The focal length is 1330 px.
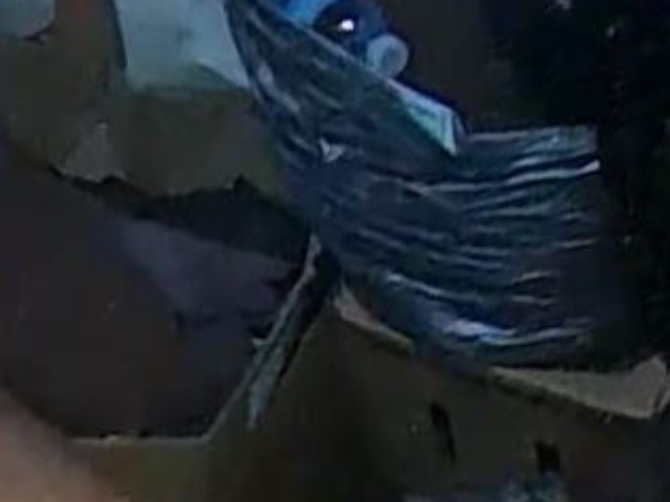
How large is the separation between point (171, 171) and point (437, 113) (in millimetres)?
543

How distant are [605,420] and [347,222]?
312 mm

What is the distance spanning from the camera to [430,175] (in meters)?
1.116

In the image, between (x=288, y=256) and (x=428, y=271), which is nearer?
(x=428, y=271)

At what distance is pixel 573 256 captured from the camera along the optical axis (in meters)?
1.162

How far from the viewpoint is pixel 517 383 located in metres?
1.267

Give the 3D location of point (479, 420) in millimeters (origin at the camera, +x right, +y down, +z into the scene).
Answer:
(143, 167, 1316)

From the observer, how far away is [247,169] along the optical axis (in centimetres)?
147.3

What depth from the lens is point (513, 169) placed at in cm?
109.6

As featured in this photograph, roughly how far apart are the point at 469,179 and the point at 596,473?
37.0 centimetres

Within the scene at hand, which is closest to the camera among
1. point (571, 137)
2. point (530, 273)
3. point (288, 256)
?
point (571, 137)

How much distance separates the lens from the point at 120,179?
1550 mm

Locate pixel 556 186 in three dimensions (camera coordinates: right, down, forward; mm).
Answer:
(185, -54, 1110)

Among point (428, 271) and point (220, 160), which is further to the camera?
point (220, 160)

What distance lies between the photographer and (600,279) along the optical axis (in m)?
1.173

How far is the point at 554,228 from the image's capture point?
45.05 inches

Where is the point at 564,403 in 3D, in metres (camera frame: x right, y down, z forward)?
(0.219, 0.145, 1.266)

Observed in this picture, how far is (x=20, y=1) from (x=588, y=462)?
80.0cm

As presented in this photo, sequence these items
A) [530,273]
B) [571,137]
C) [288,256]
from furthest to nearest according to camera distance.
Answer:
[288,256], [530,273], [571,137]

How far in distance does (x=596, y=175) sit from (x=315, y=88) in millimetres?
245

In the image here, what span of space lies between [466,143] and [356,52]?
11.9 centimetres

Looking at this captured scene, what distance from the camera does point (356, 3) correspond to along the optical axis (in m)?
1.160
